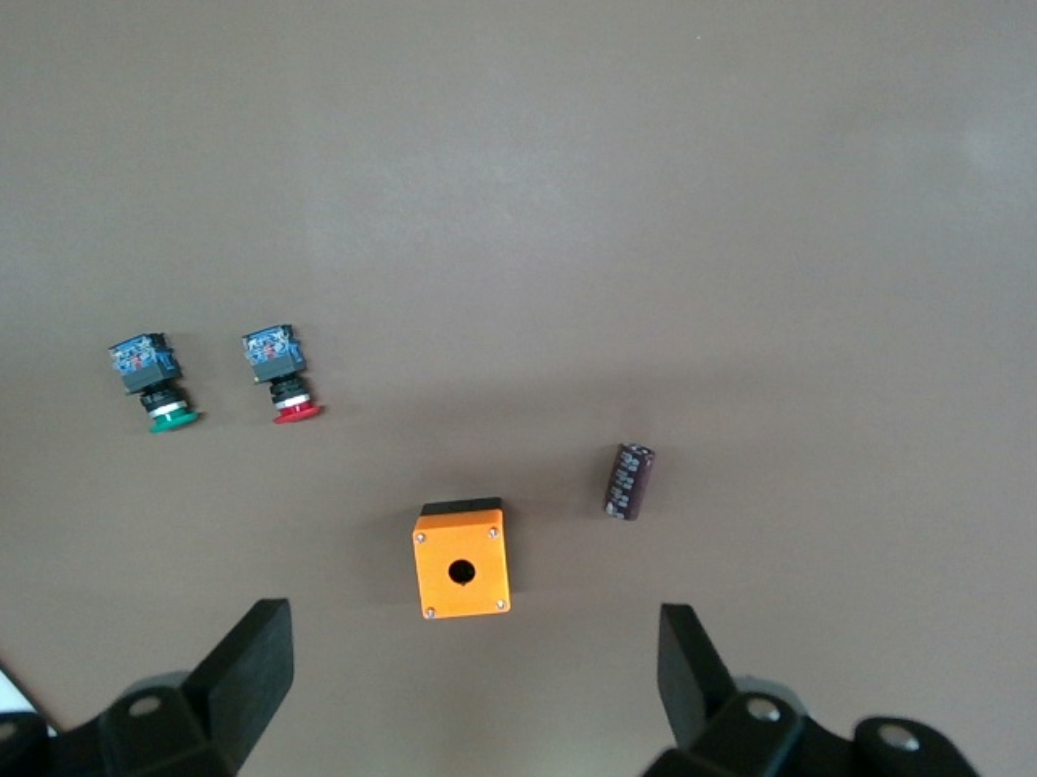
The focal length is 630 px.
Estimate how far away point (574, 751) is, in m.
0.613
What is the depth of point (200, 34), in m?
0.484
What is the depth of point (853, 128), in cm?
51.1
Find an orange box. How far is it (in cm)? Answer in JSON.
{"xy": [459, 534], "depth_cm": 50.2}
